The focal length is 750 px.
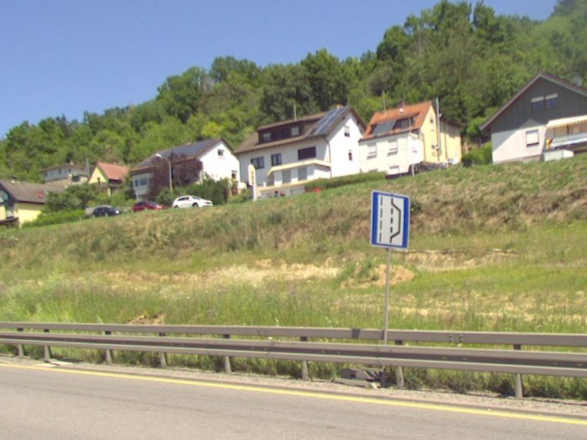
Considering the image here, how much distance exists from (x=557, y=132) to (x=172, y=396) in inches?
2378

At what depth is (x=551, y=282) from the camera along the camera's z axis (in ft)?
82.3

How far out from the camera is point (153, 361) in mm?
15840

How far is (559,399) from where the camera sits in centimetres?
975

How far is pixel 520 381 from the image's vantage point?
10.0 meters

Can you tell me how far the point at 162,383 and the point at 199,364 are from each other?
148cm

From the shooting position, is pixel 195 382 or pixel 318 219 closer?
pixel 195 382

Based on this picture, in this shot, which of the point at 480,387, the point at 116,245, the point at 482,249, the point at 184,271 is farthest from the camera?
the point at 116,245

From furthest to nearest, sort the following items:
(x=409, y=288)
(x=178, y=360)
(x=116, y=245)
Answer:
(x=116, y=245) > (x=409, y=288) > (x=178, y=360)

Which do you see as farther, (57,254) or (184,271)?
(57,254)

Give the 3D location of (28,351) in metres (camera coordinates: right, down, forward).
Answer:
(-6.94, 3.35, 19.87)

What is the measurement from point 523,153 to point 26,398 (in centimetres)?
6115

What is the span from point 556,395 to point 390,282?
20591mm

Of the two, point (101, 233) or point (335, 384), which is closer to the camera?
point (335, 384)

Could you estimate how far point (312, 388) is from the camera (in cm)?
1170

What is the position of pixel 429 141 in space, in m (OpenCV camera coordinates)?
(13.85, -7.66, 76.99)

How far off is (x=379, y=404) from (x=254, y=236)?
46.5m

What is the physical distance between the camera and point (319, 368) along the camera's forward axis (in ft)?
41.9

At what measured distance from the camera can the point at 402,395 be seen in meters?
10.6

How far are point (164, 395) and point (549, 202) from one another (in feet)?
118

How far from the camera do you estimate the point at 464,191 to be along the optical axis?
49.3 metres

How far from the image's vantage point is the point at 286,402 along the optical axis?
1058 cm

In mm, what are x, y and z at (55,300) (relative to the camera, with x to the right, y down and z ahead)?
(-10576, 3515, 33865)
